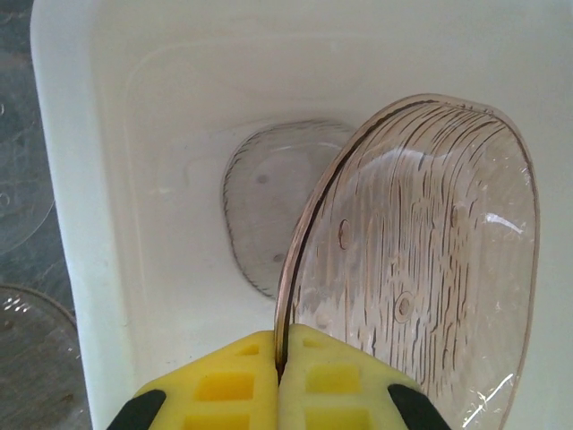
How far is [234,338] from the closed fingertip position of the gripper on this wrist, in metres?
0.203

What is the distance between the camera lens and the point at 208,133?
11.03 inches

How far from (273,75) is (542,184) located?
32.2cm

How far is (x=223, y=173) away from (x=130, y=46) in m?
0.118

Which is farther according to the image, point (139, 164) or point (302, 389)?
point (139, 164)

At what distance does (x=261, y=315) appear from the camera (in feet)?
0.949

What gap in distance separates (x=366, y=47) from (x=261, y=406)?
338 millimetres

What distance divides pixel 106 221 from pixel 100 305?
61 millimetres

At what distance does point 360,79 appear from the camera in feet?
1.059

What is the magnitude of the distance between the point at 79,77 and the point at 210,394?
266 millimetres

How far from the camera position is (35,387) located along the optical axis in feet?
0.787

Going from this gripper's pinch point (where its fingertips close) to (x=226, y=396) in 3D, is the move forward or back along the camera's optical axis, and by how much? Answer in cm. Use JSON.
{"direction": "back", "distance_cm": 2.4}

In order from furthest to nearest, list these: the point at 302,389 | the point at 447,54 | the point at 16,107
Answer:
the point at 447,54, the point at 16,107, the point at 302,389

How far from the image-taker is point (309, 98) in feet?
1.007

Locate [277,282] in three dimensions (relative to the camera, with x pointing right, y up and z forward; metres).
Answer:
(-0.004, -0.055, 0.292)

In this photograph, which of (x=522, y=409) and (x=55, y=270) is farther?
(x=522, y=409)

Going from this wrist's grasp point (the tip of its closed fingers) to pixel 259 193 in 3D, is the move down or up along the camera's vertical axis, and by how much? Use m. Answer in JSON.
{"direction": "up", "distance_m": 0.053}

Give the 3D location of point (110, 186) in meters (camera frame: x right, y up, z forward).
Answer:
(-0.126, 0.021, 0.258)

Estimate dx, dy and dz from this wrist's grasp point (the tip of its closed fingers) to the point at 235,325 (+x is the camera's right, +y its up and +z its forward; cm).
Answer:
(-3.8, -5.4, 18.9)

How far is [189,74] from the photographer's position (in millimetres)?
277

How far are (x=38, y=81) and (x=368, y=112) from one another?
26.4cm

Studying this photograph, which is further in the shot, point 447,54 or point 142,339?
point 447,54

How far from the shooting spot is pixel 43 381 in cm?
24.1

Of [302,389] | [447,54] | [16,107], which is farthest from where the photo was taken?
[447,54]

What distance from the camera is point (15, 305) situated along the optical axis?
0.782 ft

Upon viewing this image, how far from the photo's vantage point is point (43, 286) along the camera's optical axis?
0.243 meters

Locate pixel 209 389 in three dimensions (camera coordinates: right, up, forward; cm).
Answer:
(-1.4, -3.4, 6.9)
